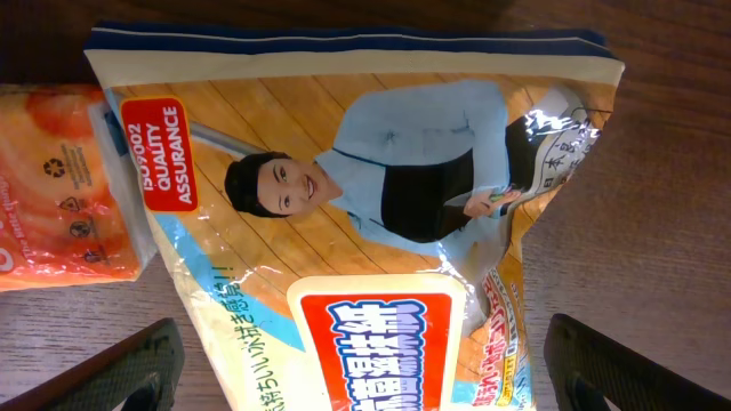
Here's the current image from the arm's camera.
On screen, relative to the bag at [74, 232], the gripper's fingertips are lower.
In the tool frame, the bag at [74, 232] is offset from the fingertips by 3.0 in left, 0.9 in up and 0.5 in forward.
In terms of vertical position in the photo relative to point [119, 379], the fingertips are further up.
